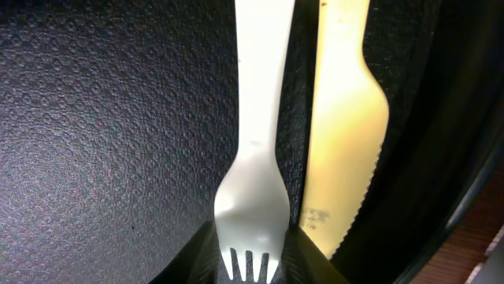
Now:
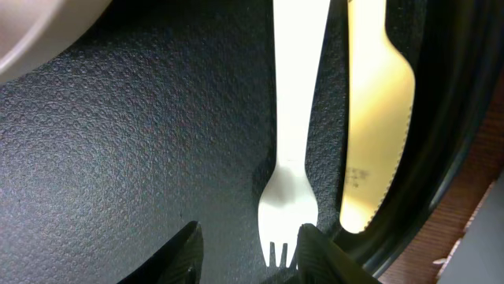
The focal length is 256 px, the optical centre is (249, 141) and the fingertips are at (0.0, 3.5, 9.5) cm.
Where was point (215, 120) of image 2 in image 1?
[170, 108]
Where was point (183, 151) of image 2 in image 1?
[132, 147]
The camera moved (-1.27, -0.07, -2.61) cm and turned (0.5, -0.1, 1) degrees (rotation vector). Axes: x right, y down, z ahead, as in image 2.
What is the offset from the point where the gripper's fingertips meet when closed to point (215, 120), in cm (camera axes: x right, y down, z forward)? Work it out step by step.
Same point in image 1: (170, 108)
Lens distortion: small
With the camera's turn undone = (170, 108) rotated by (-0.5, 0.1, -1) degrees = (170, 112)
Shift in x = 170 − 215 = -45 px
Pixels from centre = 170 − 249 = -79 px
Depth = (focal length × move right − pixels from centre × move ahead) / shift = (256 × (-1.27) − (-79) × (-2.61)) / (-45) = (-325.12 − 206.19) / (-45) = -531.31 / (-45) = 11.8 cm
Right of the camera = (x − centre x) × depth / focal length = (215 − 249) × 11.8 / 256 = -1.6 cm
Down from the camera = (y − centre y) × depth / focal length = (120 − 141) × 11.8 / 256 = -1.0 cm
From the fingertips = (right, down, depth) − fingertips = (-1.6, -1.0, 11.8) − (0.0, 3.5, 9.5) = (-1.6, -4.5, 2.3) cm
Would the fingertips close on that exact spot? no
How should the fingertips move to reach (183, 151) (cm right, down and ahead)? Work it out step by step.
Same point in image 1: (132, 147)
Lens distortion: small
With the camera's turn undone = (132, 147) rotated by (-0.5, 0.1, -1) degrees = (133, 151)
Shift in x = 133 − 183 = -50 px
Pixels from centre = 133 − 249 = -116 px
Depth = (focal length × move right − pixels from centre × move ahead) / shift = (256 × (-1.27) − (-116) × (-2.61)) / (-50) = (-325.12 − 302.76) / (-50) = -627.88 / (-50) = 12.6 cm
Right of the camera = (x − centre x) × depth / focal length = (183 − 249) × 12.6 / 256 = -3.2 cm
Down from the camera = (y − centre y) × depth / focal length = (151 − 141) × 12.6 / 256 = 0.5 cm
From the fingertips = (right, down, depth) − fingertips = (-3.2, 0.5, 12.6) − (0.0, 3.5, 9.5) = (-3.2, -3.0, 3.1) cm
Would the fingertips close on that exact spot? no
